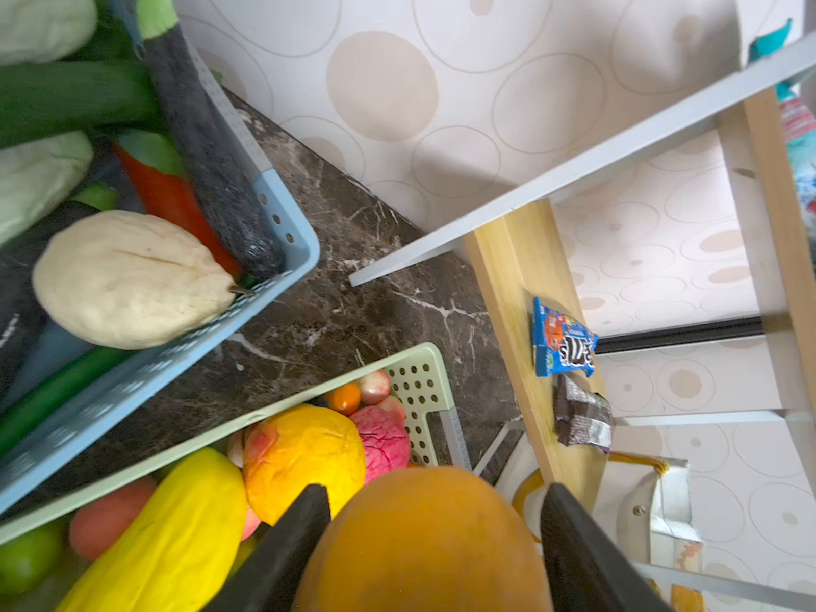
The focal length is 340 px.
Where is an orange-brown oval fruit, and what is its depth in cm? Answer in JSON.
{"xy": [425, 542], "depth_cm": 6.3}
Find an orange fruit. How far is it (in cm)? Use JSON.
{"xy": [303, 447], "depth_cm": 19.6}
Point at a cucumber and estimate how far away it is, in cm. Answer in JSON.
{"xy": [55, 85], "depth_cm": 16.4}
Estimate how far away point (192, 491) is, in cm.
17.2
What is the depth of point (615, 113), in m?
0.33
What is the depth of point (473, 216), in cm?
25.9
